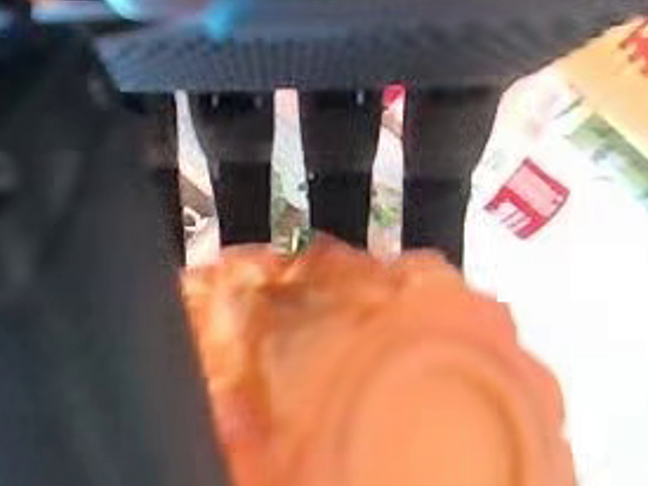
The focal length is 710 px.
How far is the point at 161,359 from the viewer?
63 mm

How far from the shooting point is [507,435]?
0.110 metres

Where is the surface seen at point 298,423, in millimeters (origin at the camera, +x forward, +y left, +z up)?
(99, 4, -26)

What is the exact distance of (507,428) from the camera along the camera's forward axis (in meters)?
0.111

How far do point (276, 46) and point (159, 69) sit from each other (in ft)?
0.046

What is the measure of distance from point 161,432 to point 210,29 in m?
0.036

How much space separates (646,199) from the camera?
486 mm

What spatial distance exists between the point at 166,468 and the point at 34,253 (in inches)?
0.99

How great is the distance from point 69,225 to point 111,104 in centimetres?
1.1

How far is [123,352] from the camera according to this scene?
0.193ft

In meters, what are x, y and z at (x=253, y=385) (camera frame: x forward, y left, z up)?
(0.101, 0.010, -0.021)

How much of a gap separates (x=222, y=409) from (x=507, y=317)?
5.0cm

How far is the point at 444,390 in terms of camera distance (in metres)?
0.108

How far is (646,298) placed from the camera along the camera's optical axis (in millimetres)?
436

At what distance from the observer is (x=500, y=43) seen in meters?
0.070

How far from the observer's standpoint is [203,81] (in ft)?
0.251

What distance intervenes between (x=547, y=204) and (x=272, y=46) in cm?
56.4

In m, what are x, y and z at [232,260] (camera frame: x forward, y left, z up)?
(0.119, 0.016, -0.003)
